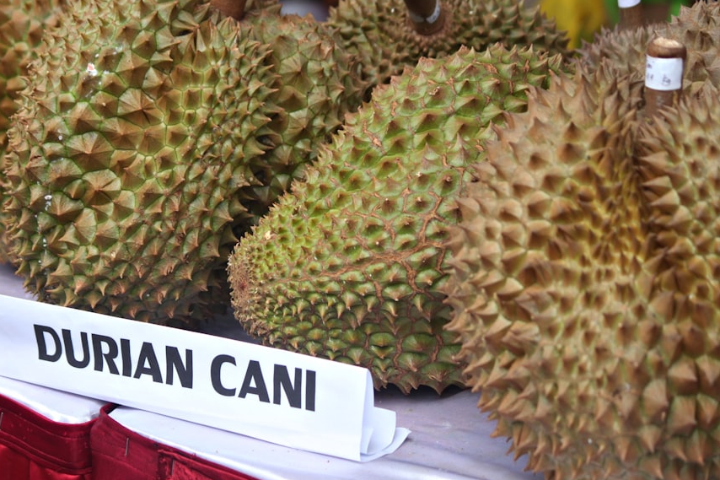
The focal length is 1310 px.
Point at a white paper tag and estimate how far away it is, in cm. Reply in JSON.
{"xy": [190, 375], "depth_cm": 81.5}
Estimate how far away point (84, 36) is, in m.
0.894
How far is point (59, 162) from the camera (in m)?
0.878
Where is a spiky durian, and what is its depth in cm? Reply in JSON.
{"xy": [182, 132], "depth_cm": 87.3}
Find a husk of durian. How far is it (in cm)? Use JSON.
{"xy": [380, 222], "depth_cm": 81.5}
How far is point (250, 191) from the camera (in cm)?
92.0
